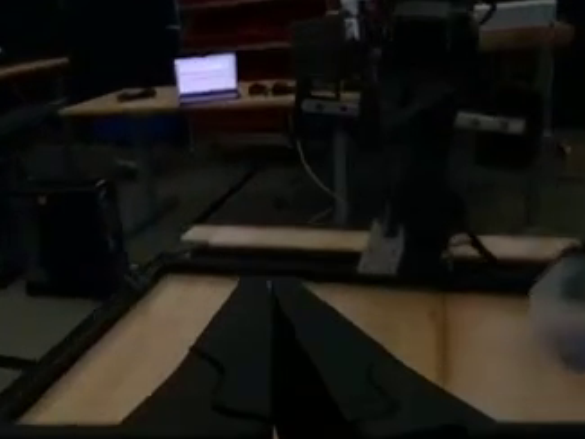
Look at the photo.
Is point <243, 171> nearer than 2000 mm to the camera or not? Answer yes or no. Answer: No.
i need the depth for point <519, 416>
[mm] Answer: 543 mm.
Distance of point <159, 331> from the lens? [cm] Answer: 71 cm.
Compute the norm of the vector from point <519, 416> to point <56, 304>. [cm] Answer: 239 cm.
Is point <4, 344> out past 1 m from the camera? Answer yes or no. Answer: Yes.
